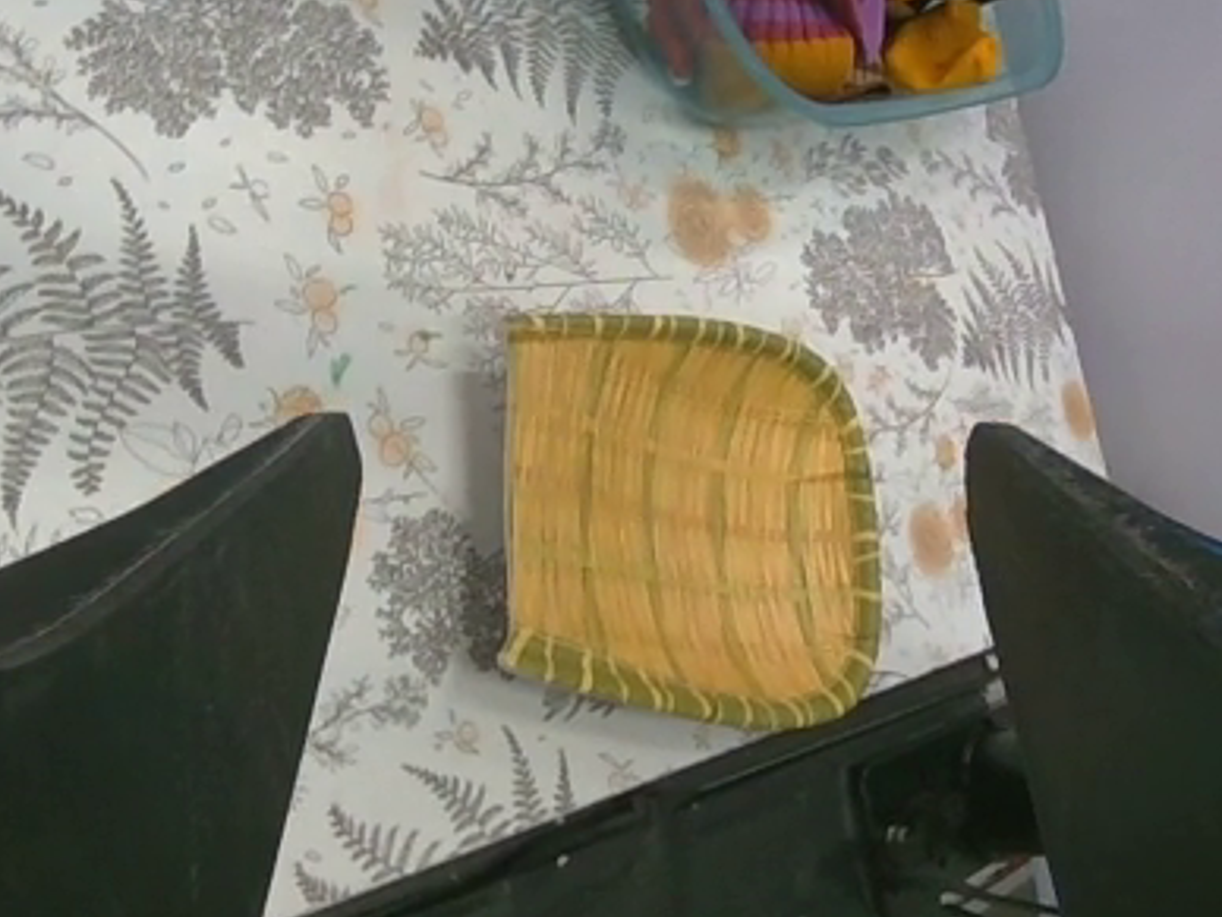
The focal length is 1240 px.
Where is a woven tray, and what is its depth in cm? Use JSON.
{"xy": [688, 496], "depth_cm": 52.9}
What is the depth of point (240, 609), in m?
0.112
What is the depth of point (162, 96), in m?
0.410
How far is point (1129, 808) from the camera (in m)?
0.094
